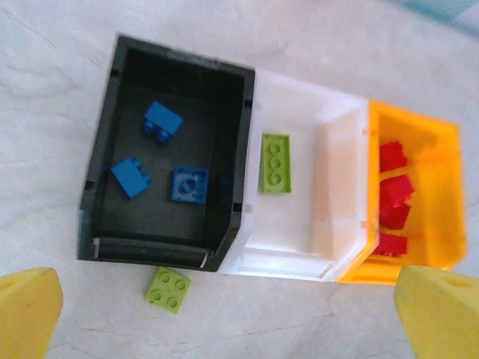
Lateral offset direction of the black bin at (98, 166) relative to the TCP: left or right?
Left.
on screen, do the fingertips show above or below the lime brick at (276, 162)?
Below.
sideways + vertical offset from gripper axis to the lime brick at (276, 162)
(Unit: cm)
Right: 5.5 centimeters, then down: 9.0 centimeters.
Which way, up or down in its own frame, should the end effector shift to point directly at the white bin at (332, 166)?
Down.
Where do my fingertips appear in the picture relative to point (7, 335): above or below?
Above.
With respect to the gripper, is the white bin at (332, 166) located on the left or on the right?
Right.
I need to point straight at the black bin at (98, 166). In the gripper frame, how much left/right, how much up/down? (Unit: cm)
Left: 9.2 centimeters, then down: 3.9 centimeters.
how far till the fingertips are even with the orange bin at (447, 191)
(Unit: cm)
Roughly 23.3 centimeters.
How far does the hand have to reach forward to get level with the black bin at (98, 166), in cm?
Roughly 14.7 centimeters.
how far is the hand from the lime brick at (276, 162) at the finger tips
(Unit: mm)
Roughly 275 millimeters.
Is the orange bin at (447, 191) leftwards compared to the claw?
Nope.
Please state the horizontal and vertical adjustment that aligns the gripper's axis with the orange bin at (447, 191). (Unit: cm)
Right: 23.7 centimeters, then down: 11.5 centimeters.
